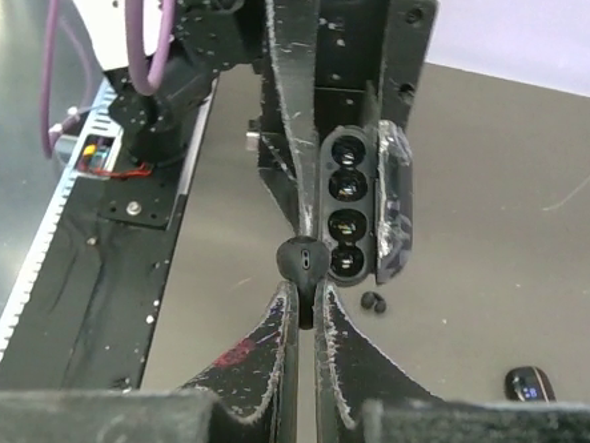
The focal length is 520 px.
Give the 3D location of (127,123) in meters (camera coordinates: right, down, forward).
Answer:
(-0.157, -0.092, 0.498)

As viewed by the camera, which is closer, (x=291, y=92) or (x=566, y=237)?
(x=291, y=92)

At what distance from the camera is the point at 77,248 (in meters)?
0.513

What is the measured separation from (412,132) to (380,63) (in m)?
0.457

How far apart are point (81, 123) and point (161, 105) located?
181 millimetres

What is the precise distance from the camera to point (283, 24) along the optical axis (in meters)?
0.221

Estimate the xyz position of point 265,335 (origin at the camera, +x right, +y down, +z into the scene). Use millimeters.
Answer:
(-6, 23, 104)

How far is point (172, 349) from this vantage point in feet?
1.577

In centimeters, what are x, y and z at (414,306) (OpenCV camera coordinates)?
(12.6, 8.9, 54.1)

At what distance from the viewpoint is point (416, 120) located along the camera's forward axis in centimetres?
69.0

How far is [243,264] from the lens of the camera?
1.761ft

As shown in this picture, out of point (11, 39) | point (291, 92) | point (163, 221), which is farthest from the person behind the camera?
point (11, 39)

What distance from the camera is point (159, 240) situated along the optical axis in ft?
1.756

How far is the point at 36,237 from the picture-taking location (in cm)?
51.4

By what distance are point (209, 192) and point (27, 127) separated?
0.694ft

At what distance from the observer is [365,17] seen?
235mm

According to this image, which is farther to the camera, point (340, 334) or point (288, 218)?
point (288, 218)

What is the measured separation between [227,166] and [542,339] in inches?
15.56

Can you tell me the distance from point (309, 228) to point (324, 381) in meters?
0.137

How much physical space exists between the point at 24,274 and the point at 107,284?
74 mm

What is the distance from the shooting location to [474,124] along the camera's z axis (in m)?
0.704

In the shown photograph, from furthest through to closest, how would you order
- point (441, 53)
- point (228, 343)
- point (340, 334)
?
point (441, 53) > point (228, 343) > point (340, 334)

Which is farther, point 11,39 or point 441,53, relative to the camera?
point 441,53
